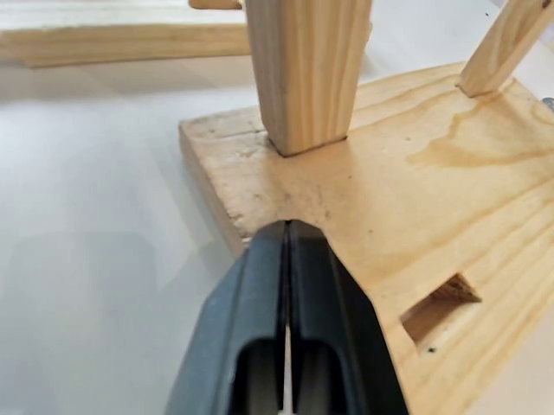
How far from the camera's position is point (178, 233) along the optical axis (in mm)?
119

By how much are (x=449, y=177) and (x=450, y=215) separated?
2.4 centimetres

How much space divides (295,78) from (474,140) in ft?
0.401

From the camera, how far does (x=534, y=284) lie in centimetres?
11.7

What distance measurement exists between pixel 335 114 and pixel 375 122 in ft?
0.123

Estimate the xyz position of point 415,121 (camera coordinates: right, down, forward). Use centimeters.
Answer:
(7.6, -5.6, 15.0)

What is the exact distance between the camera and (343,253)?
0.332ft

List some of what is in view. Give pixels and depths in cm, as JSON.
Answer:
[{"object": "seated leg", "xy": [308, 69], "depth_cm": 9.5}]

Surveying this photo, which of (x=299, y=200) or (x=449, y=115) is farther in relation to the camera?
(x=449, y=115)

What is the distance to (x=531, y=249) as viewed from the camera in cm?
12.4

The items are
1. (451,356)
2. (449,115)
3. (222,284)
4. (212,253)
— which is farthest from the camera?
(449,115)

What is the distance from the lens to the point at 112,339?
0.095 metres

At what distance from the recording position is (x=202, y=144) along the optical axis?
115mm

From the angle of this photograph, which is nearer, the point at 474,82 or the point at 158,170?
the point at 158,170

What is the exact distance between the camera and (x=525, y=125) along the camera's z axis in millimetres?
174

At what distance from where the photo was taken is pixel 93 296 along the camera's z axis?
9.9 centimetres

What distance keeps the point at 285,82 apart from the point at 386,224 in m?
0.071

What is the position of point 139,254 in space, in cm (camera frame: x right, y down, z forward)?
(-6.0, 1.5, 11.0)
